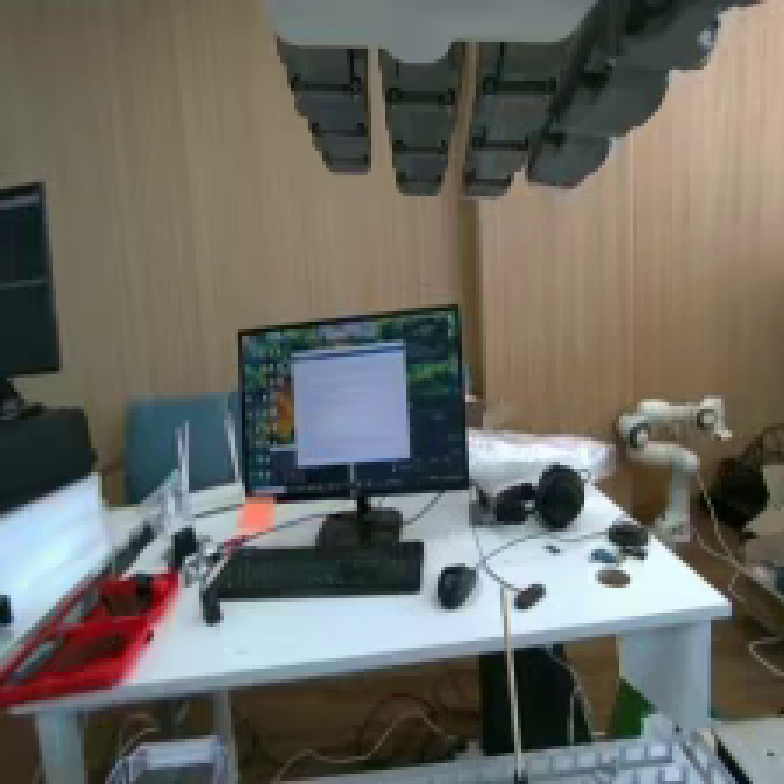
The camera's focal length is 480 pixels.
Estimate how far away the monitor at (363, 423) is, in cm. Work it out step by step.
Actual size ~ 55.3 cm
Opposite edges: (241, 430), (465, 419)
Size in the image = sqrt((465 - 241)**2 + (430 - 419)**2) = 224 px
Distance = focal length * actual size / size in the image = 480 * 55.3 / 224 = 118.5 cm
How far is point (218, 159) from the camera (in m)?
2.552
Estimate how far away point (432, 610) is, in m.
0.880
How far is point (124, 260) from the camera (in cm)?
257.7
